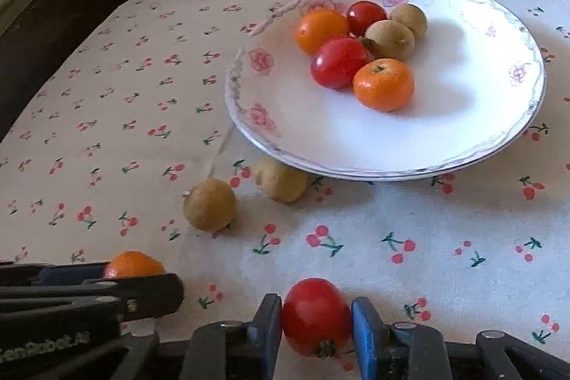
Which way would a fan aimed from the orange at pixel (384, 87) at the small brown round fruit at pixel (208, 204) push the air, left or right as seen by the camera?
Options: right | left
left
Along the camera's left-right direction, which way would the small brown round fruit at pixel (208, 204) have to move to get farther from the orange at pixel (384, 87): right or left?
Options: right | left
left
